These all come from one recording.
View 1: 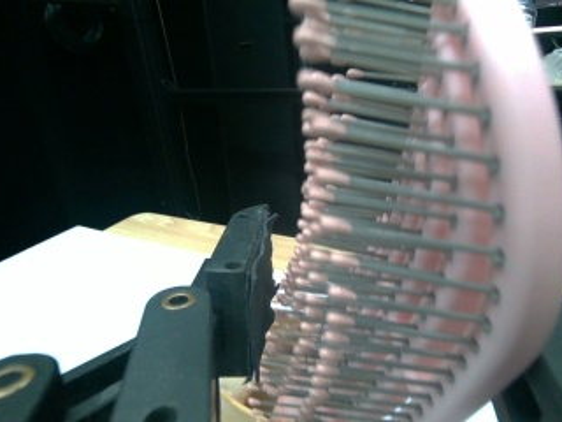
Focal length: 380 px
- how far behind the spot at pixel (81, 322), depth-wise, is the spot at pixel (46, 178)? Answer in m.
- 0.81 m
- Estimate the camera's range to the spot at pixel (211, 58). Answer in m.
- 1.32 m
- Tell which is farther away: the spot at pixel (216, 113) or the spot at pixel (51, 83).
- the spot at pixel (216, 113)
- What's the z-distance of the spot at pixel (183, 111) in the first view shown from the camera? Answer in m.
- 1.34 m
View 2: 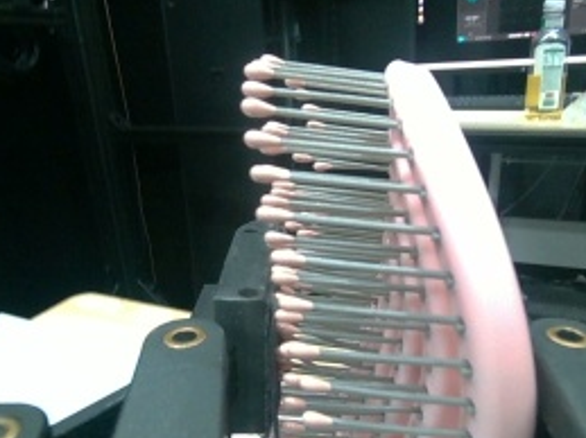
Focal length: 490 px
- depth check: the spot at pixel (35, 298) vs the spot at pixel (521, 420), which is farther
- the spot at pixel (35, 298)
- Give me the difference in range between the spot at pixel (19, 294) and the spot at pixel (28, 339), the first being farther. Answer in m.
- 0.79 m
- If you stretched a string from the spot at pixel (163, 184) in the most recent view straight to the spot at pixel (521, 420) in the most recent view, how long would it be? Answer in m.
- 1.41 m
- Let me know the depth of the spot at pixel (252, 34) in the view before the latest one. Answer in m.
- 1.32 m
